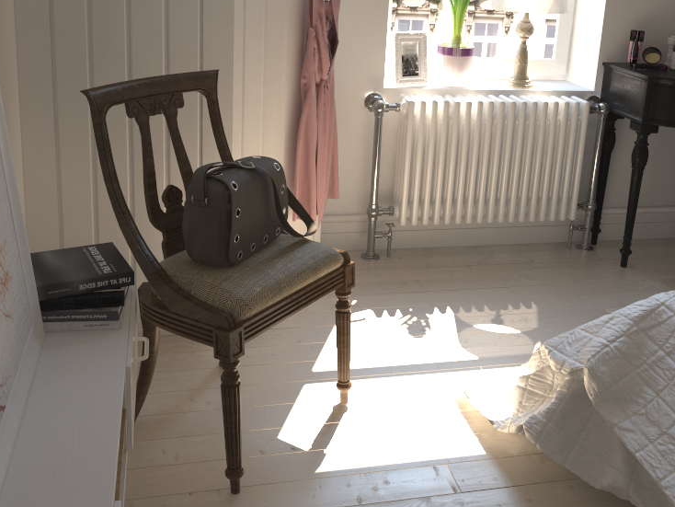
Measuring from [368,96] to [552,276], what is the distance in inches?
41.0

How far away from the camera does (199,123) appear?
2.49 metres

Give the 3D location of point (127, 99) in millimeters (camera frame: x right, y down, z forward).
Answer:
(-529, -387, 2042)

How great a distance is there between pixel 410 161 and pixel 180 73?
4.04 ft

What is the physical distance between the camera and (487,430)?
2277mm

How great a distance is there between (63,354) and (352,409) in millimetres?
919

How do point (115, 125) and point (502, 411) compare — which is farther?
point (115, 125)

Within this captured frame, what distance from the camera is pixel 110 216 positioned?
8.34 ft

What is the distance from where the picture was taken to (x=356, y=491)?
2024mm

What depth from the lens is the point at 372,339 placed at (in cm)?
273

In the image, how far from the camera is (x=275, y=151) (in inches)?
107

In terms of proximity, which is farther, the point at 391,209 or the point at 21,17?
the point at 391,209

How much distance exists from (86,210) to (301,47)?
868 millimetres

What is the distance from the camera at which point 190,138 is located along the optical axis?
2.50 metres

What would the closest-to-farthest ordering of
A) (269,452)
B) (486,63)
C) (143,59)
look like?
(269,452), (143,59), (486,63)

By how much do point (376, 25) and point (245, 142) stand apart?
0.89 m

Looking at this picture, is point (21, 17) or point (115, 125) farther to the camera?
point (115, 125)

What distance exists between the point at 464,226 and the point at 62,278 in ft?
6.90

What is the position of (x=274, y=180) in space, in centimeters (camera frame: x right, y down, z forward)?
(-16, -19, 211)

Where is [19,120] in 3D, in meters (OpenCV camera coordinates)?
(-0.92, -0.39, 2.37)

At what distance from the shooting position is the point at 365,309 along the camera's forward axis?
2937 mm

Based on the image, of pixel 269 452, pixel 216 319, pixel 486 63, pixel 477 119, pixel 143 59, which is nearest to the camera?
pixel 216 319

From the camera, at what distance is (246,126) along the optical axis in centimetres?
257
